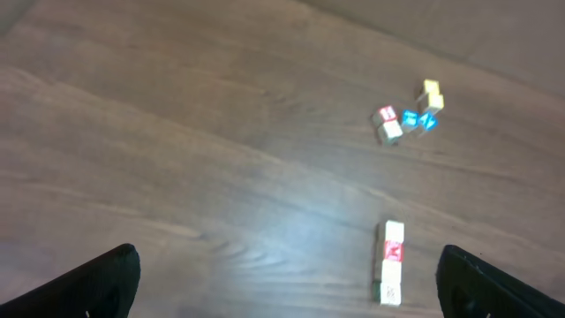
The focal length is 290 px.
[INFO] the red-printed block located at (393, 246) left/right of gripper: right
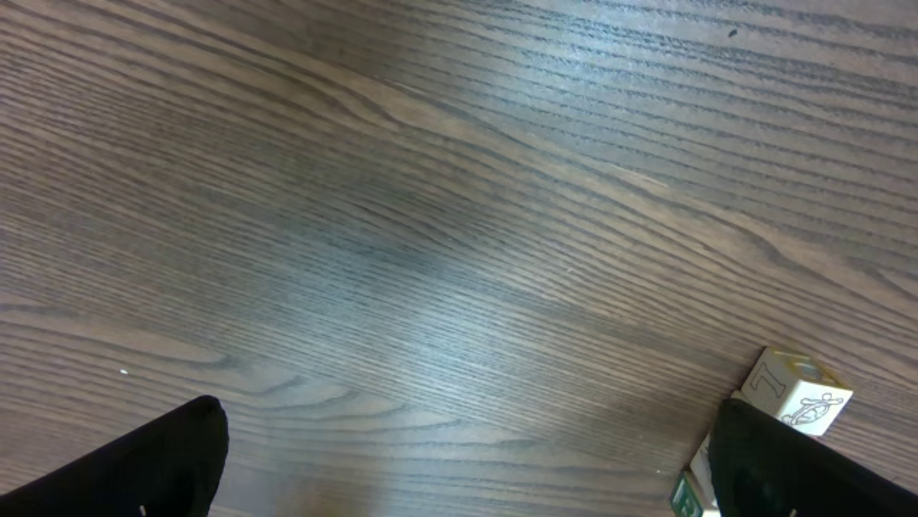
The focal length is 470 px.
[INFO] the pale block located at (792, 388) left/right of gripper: right
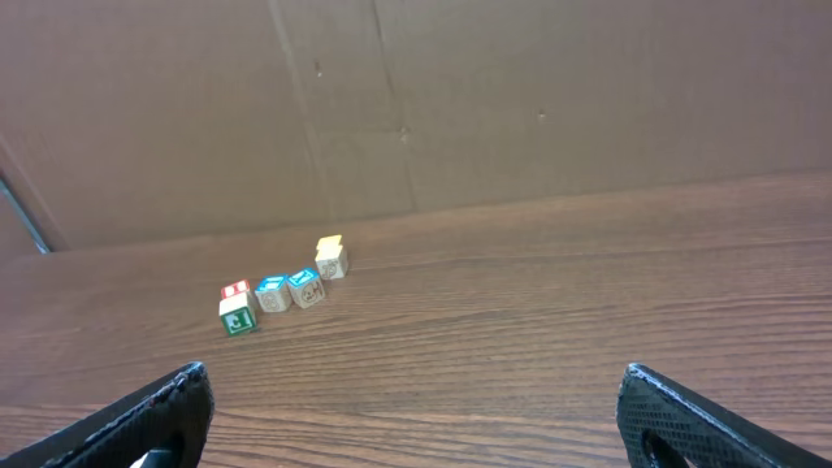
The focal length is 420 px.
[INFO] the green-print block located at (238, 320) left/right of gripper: left
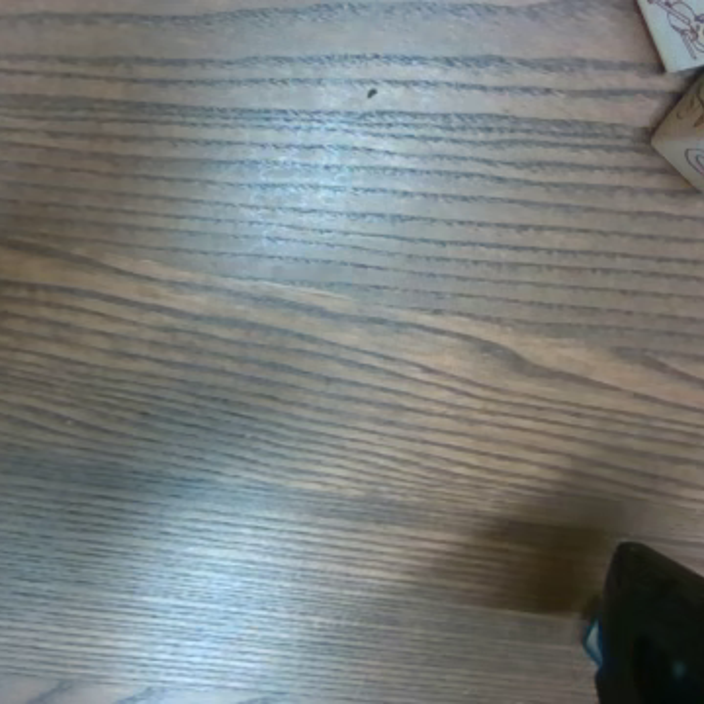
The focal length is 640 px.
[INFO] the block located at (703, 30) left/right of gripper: right
